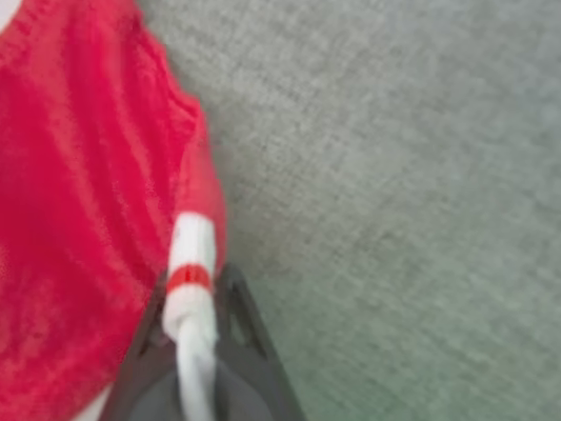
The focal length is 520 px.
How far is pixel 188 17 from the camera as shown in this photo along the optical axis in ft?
0.308

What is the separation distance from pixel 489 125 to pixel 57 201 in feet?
0.254

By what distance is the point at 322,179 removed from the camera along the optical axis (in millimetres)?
95

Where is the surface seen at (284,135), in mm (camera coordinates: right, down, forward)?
(0, -14, 95)

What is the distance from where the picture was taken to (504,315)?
0.095 metres

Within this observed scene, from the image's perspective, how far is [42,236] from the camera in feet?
0.300

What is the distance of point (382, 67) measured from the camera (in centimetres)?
9.5

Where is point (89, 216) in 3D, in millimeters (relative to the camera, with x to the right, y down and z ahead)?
(-35, 1, 91)

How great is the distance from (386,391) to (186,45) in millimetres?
73

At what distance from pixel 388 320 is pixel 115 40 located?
70 mm

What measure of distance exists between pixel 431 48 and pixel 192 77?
4.1 centimetres

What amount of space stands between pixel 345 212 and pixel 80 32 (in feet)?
0.188

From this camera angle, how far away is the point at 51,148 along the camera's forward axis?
0.090m

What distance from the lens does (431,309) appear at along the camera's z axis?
95mm

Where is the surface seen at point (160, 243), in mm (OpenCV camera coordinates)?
(-22, 6, 92)

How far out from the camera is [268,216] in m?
0.095

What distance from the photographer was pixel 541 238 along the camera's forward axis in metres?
0.095
